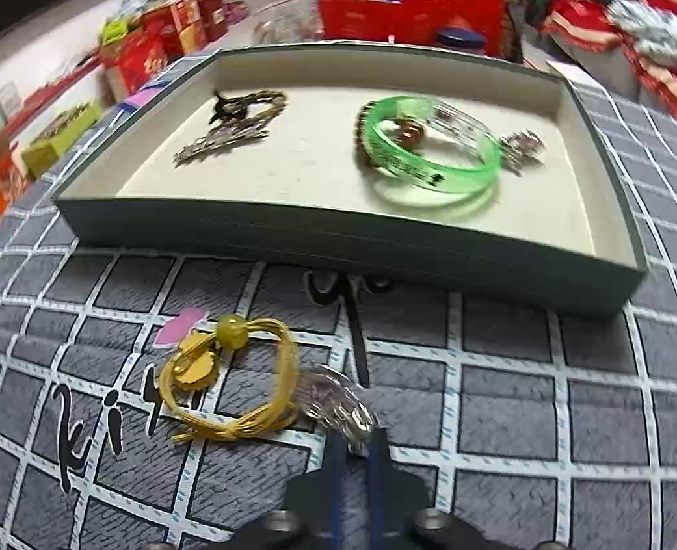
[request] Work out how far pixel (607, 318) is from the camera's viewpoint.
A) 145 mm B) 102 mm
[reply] A
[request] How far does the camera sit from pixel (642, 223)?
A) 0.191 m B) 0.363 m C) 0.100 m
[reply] A
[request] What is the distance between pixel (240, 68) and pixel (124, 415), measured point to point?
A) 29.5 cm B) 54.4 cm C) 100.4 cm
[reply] A
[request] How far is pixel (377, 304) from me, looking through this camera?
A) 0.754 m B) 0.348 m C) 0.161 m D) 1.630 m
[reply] C
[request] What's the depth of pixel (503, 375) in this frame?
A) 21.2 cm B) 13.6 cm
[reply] B
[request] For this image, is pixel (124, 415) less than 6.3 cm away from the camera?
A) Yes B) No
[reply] B
